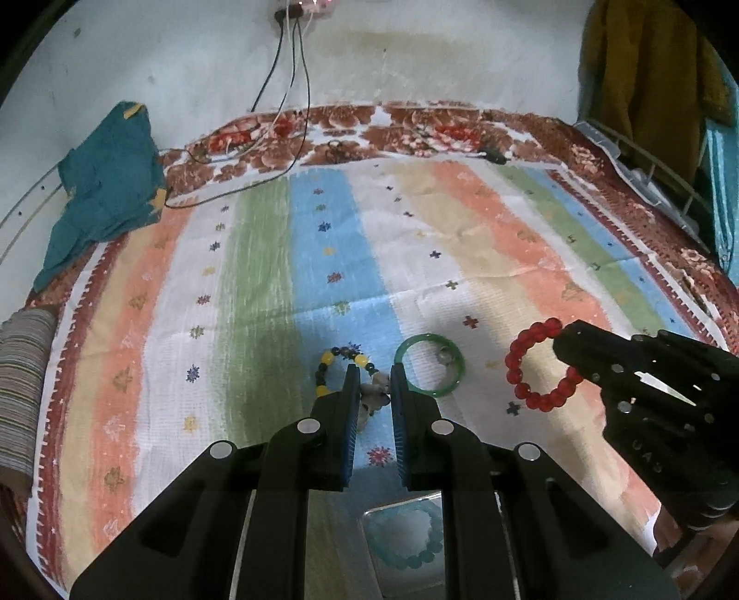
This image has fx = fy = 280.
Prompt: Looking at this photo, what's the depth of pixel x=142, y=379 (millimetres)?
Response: 256 millimeters

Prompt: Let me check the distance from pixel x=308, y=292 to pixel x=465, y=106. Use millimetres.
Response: 916 millimeters

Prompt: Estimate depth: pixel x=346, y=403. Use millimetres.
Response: 93 millimeters

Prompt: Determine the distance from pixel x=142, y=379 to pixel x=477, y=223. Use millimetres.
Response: 559 millimeters

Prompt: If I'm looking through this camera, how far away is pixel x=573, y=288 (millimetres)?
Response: 366 millimeters

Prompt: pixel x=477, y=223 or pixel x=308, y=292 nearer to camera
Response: pixel x=308, y=292

